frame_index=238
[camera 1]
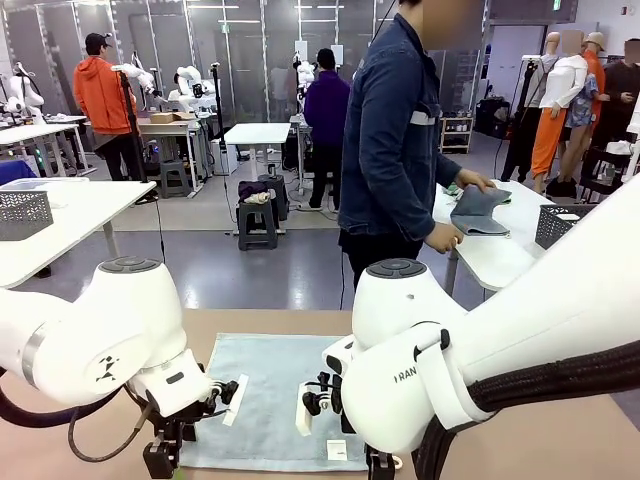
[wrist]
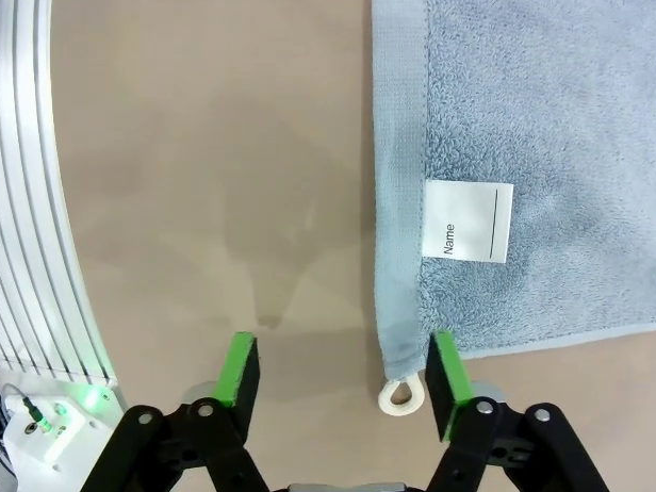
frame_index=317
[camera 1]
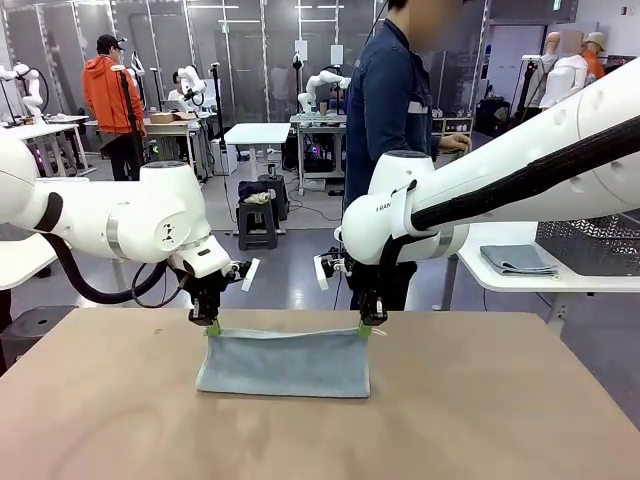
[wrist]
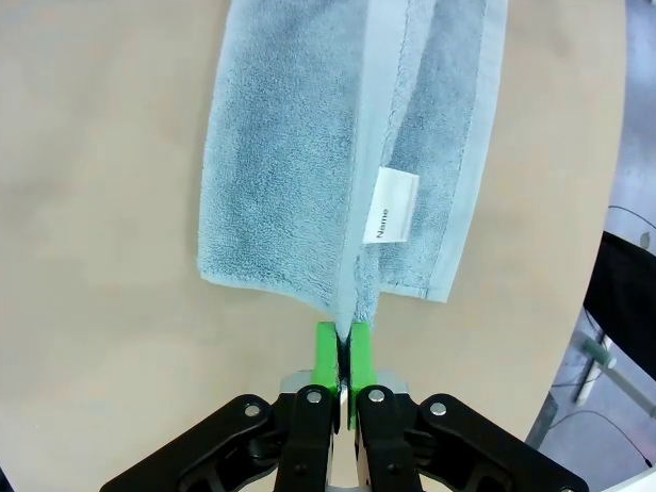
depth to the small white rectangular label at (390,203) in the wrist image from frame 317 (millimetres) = 233
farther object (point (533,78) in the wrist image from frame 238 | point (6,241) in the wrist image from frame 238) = point (6,241) in the wrist image from frame 238
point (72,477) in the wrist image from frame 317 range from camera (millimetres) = 291
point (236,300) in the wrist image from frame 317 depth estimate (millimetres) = 254
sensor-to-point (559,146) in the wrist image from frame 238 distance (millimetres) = 131
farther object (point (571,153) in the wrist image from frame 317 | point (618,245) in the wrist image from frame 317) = point (618,245) in the wrist image from frame 317
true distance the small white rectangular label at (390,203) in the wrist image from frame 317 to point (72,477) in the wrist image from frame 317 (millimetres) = 413
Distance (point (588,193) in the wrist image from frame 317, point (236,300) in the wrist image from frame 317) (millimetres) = 282
